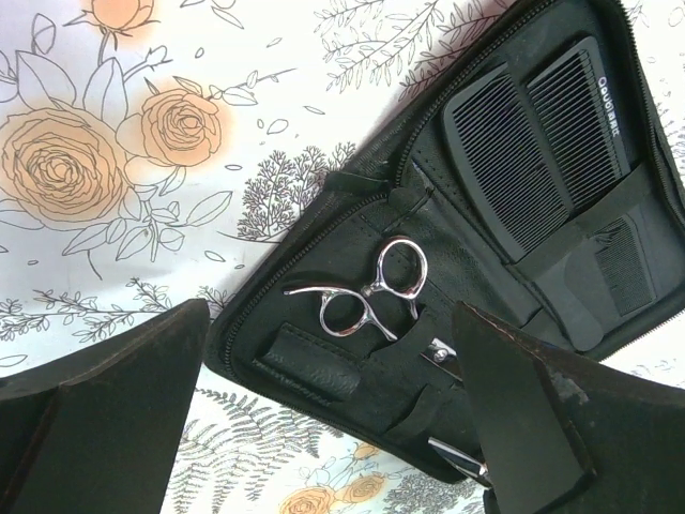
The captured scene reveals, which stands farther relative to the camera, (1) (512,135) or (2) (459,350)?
(1) (512,135)

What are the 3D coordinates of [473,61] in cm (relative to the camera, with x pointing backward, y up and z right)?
(-14.6, 7.0, 4.9)

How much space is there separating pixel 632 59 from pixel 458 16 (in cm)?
6.7

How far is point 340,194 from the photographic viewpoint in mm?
167

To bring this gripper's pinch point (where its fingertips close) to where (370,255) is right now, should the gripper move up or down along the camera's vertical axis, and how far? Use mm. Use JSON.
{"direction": "up", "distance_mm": 20}

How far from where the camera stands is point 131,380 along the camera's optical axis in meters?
0.094

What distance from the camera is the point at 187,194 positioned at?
0.155 meters

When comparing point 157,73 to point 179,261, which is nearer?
point 157,73

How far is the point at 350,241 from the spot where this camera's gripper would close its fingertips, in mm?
39

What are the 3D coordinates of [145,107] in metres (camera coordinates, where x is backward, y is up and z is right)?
(-0.137, 0.051, -0.062)

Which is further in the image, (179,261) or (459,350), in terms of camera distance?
(179,261)

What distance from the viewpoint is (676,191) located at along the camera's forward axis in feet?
0.666

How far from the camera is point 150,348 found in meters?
0.104

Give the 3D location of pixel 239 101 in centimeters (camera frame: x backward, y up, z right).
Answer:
(-14.6, 5.6, -3.3)

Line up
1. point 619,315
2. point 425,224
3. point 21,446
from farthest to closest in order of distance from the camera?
point 619,315 > point 425,224 > point 21,446

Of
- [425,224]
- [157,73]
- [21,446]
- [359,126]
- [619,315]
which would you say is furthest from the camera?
[619,315]

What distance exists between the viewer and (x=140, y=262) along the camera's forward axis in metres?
0.160

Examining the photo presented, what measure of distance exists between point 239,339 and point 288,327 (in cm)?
2.2

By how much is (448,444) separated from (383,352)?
108 millimetres

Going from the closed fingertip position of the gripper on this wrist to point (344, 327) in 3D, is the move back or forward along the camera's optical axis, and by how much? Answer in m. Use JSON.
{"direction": "forward", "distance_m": 0.044}

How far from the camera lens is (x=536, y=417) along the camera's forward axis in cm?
8.9

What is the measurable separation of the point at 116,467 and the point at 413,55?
0.160m

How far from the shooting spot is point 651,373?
340 mm

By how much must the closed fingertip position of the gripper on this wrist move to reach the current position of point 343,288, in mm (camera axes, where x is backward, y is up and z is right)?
(-31, 6, 5)

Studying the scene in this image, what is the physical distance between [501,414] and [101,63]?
0.154 meters

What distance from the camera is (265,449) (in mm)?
229

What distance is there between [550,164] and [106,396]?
183 millimetres
